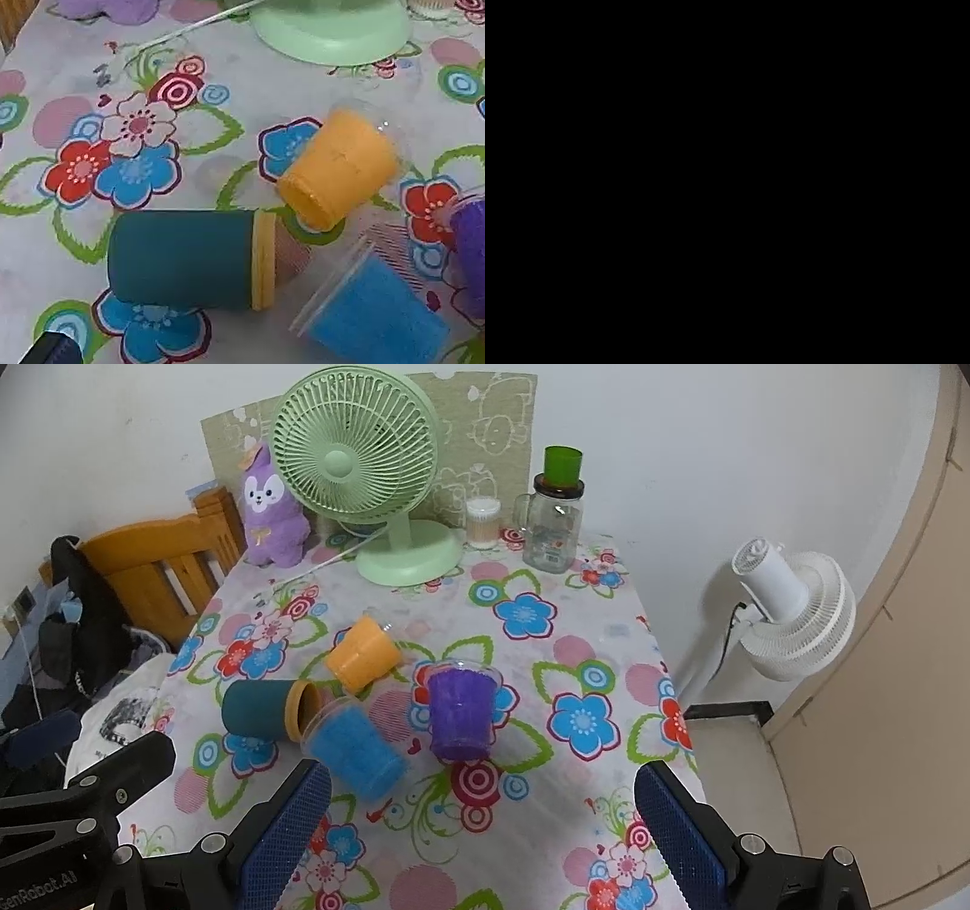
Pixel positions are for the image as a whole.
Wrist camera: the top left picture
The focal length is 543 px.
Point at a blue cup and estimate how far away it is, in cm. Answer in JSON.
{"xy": [372, 330], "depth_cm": 30.5}
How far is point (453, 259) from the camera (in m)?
0.401
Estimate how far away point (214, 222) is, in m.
0.347
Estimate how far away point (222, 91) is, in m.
0.506
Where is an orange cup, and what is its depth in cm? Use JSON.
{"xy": [339, 168], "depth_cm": 38.1}
